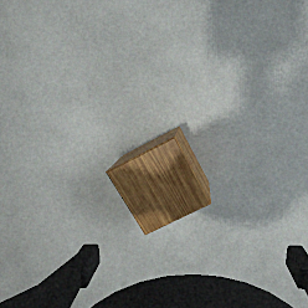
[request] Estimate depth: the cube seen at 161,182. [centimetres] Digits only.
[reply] 19.1
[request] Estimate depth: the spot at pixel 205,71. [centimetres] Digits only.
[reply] 21.9
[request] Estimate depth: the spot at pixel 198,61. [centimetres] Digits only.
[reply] 21.9
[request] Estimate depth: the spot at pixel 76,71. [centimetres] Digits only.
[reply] 23.3
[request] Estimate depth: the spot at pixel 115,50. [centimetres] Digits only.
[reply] 22.6
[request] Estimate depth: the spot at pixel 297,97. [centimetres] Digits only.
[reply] 21.3
